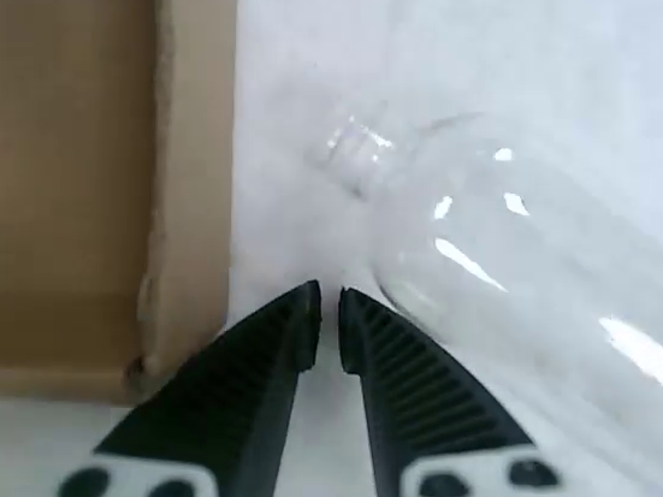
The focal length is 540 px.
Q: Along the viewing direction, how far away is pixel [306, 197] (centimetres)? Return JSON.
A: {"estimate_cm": 15.0}
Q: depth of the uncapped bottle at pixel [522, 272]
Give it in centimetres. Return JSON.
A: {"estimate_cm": 14.3}
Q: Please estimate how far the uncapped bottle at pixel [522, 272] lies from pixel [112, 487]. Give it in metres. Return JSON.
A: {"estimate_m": 0.109}
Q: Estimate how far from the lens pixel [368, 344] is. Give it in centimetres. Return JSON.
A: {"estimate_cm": 11.4}
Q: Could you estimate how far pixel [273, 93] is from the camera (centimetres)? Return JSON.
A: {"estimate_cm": 14.6}
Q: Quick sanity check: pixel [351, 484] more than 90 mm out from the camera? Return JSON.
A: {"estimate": true}
